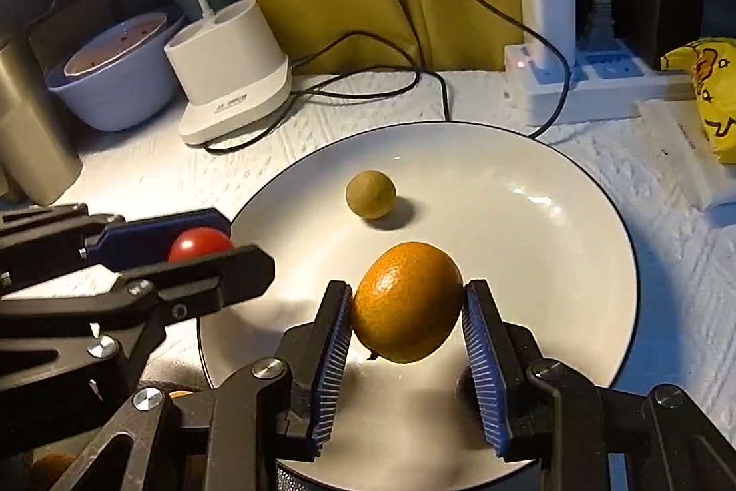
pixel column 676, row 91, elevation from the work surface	22 mm.
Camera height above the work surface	151 mm.
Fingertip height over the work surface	38 mm.
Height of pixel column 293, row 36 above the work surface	38 mm.
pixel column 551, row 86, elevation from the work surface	24 mm.
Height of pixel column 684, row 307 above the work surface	0 mm.
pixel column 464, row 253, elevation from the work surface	0 mm.
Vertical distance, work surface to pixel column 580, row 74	26 mm.
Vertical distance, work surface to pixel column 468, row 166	16 mm.
